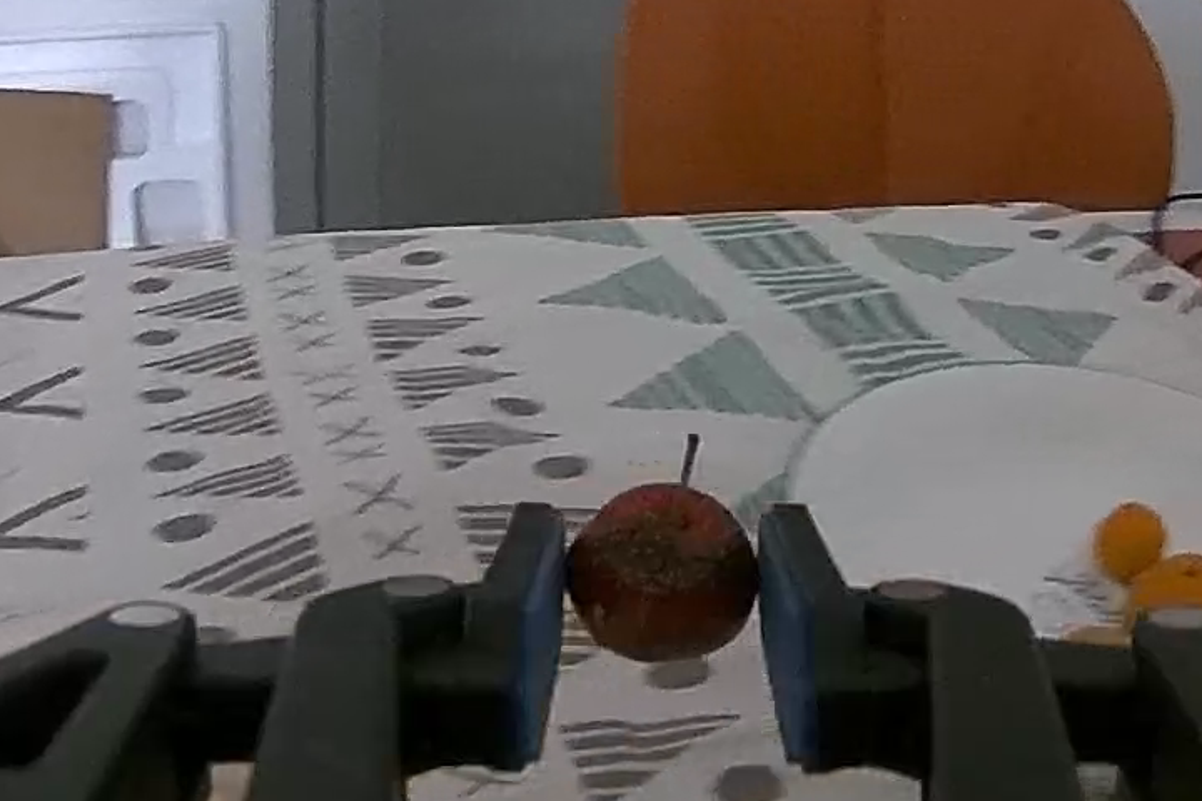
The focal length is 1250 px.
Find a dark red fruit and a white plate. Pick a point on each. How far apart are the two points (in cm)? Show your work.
Dark red fruit: at (666, 559), depth ~ 13.2 cm
White plate: at (982, 478), depth ~ 40.8 cm
Gap across the image ~ 11.5 cm
Depth gap = 40.8 - 13.2 = 27.6 cm
Straight-line distance = sqrt(gap across the image**2 + depth gap**2) = sqrt(11.5**2 + 27.6**2) = 29.9 cm
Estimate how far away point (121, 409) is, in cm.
42.3
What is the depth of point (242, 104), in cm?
171.3
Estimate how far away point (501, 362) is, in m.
0.48
